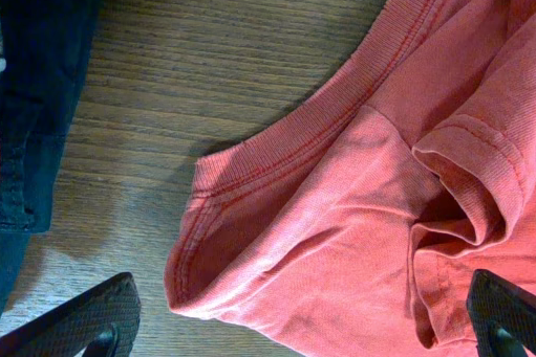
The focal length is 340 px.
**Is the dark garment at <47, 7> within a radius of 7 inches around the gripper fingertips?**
Yes.

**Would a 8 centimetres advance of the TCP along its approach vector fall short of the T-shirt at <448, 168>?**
No.

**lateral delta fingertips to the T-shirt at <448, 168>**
I'd say 6 centimetres to the right.

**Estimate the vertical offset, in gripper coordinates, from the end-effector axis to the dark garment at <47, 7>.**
It's 7 centimetres up in the gripper's frame.

